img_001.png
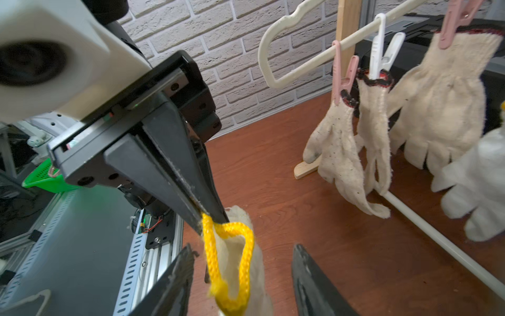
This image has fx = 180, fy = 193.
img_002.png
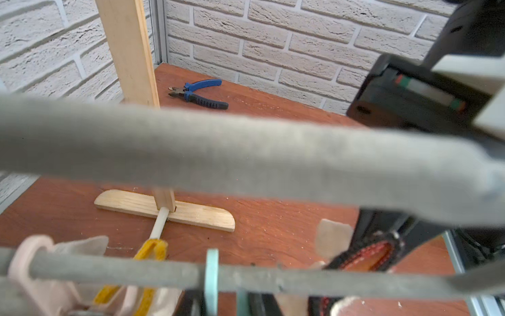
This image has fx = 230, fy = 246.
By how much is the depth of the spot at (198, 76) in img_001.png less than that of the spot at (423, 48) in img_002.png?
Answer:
16.6 inches
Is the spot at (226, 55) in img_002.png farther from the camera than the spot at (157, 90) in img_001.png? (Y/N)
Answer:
Y
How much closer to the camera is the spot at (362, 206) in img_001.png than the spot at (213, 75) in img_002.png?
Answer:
15.6 inches
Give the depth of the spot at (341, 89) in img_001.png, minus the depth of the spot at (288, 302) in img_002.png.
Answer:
3.4 inches
